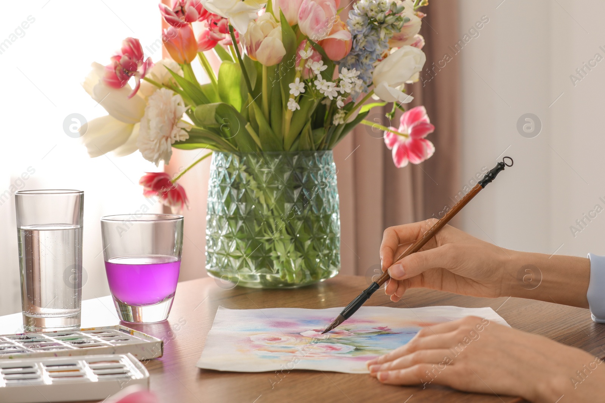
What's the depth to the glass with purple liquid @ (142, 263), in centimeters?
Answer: about 86 centimeters
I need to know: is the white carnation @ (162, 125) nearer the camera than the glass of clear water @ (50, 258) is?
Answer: no
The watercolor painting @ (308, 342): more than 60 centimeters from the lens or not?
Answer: yes
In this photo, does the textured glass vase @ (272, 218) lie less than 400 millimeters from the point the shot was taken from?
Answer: no
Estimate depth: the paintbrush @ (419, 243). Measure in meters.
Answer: about 0.89 meters
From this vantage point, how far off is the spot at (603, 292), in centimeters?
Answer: about 87 centimeters
